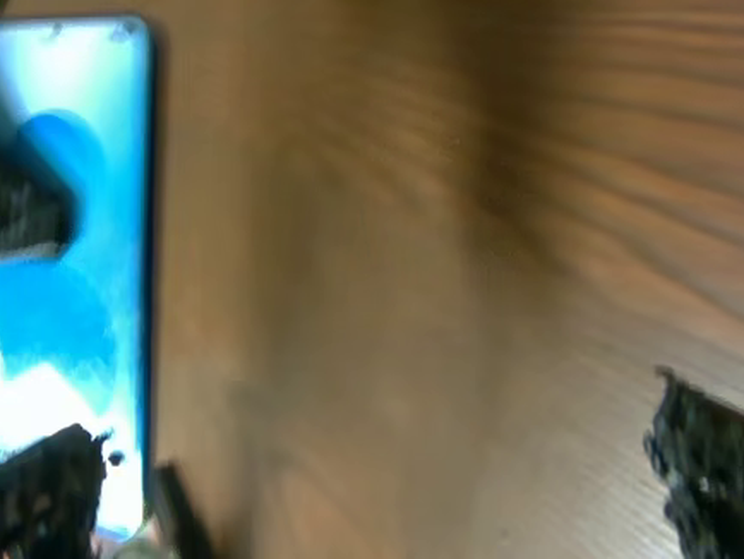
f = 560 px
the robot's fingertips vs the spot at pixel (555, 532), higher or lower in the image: higher
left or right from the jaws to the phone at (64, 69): left
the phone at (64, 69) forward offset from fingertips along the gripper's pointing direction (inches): 4
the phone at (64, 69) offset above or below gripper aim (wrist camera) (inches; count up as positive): 2
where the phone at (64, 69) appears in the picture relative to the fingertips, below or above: above
